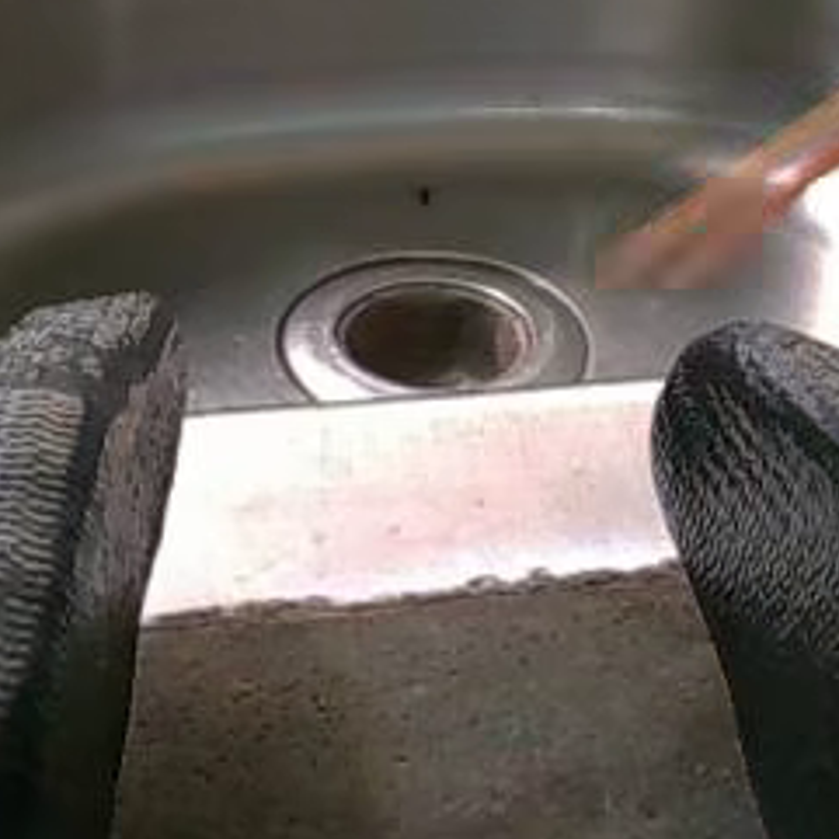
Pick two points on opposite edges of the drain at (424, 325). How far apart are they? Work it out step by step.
True span: about 10.2 cm
Edges: (283, 335), (575, 315)
Apparent span = sqrt((575 - 283)^2 + (335 - 315)^2) = 293 px
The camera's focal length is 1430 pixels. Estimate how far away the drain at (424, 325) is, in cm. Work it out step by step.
Depth = focal length * true span / apparent span = 1430 * 10.2 / 293 = 49.8 cm
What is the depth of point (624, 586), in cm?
10.1
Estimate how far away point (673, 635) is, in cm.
9.8
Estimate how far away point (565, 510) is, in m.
0.108
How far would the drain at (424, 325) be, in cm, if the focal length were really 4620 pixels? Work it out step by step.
Depth = focal length * true span / apparent span = 4620 * 10.2 / 293 = 160.8 cm
